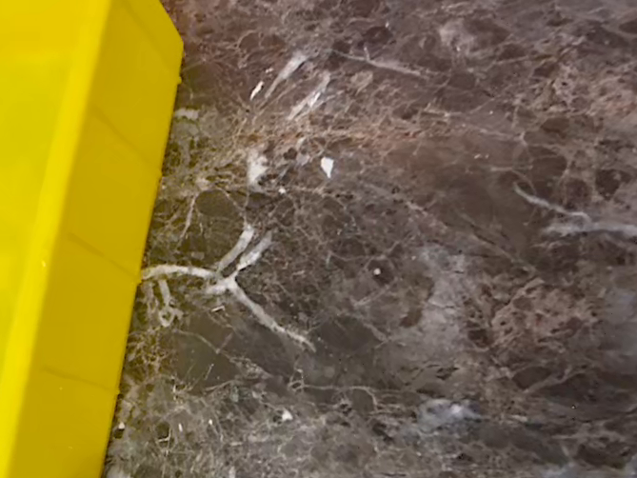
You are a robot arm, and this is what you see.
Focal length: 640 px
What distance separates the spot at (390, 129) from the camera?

11 inches

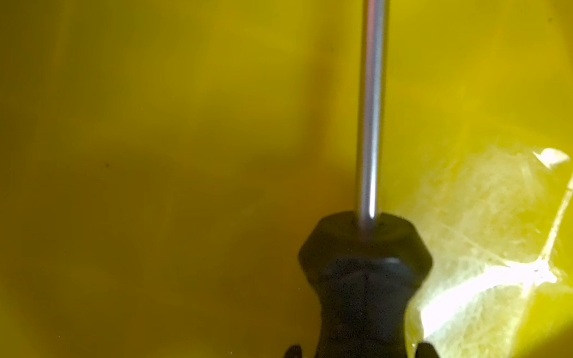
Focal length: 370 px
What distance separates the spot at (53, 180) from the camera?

4 inches

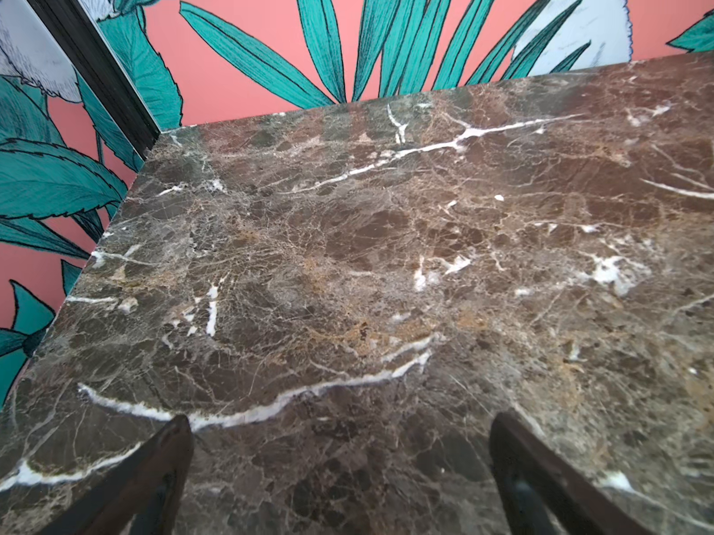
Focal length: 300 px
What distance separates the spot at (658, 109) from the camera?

11 inches

